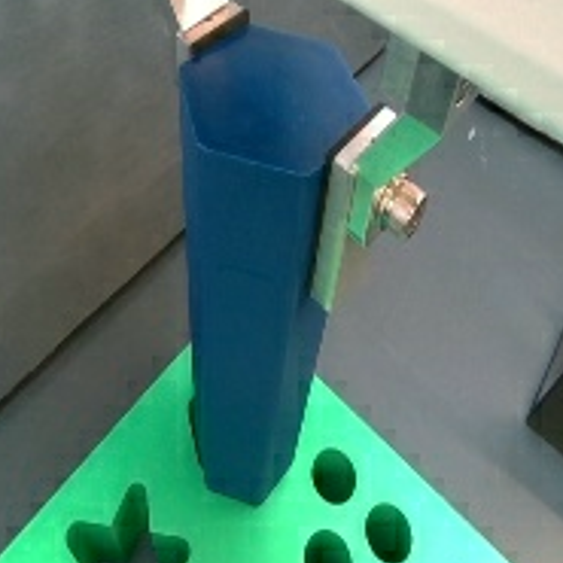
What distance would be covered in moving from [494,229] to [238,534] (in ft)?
0.992

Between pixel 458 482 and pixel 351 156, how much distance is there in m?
0.236

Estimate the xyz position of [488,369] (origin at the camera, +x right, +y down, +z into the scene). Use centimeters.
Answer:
(14.3, 4.6, 34.2)

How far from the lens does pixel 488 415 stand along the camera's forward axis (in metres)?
0.324

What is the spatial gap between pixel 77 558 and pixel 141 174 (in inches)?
7.87

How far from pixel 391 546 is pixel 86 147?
26.1 centimetres

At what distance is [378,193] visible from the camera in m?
0.110

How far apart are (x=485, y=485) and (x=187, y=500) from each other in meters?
0.187

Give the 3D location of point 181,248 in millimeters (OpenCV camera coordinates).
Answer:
(-78, -19, 366)

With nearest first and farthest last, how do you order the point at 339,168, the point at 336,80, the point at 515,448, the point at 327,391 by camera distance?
1. the point at 339,168
2. the point at 336,80
3. the point at 327,391
4. the point at 515,448

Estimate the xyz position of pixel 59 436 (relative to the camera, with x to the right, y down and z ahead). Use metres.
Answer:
(-0.137, 0.072, 0.280)

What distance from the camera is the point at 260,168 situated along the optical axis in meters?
0.111

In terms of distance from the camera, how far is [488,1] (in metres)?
0.071

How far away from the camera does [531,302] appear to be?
0.378 metres

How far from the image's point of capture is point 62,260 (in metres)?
0.303

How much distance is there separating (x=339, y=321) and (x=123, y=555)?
0.616 feet

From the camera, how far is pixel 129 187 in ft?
1.096

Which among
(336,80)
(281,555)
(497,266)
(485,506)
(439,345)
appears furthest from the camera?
(497,266)

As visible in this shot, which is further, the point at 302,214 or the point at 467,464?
the point at 467,464

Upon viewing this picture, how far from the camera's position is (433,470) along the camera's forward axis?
300mm

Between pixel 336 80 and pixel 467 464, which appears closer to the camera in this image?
pixel 336 80

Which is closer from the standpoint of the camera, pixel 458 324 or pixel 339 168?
pixel 339 168

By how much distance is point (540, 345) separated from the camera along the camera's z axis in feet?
1.175
